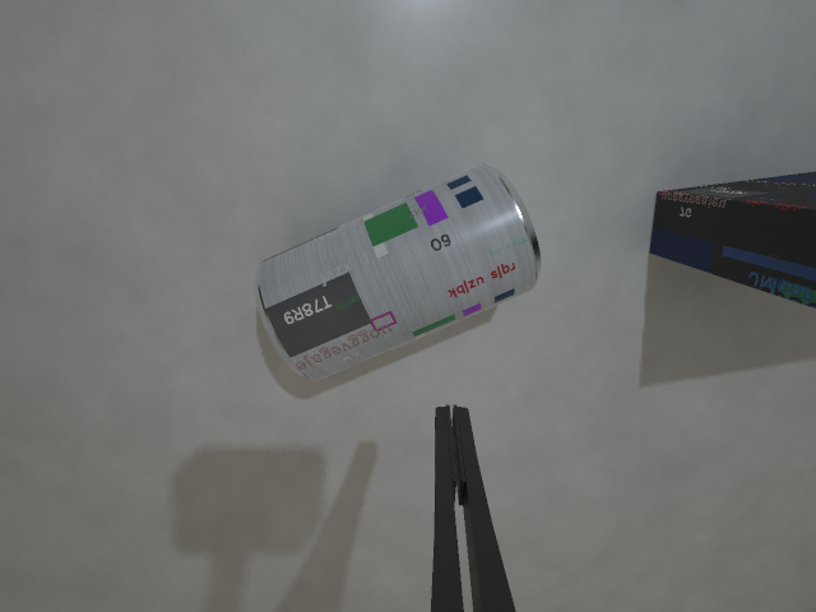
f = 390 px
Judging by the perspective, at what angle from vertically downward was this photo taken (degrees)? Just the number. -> 22
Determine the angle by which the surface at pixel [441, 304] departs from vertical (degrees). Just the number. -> 71
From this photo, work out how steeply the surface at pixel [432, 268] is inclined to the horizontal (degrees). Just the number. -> 11
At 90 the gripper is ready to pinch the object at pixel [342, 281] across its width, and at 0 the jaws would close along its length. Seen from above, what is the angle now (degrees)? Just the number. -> 22
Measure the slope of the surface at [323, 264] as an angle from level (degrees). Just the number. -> 48
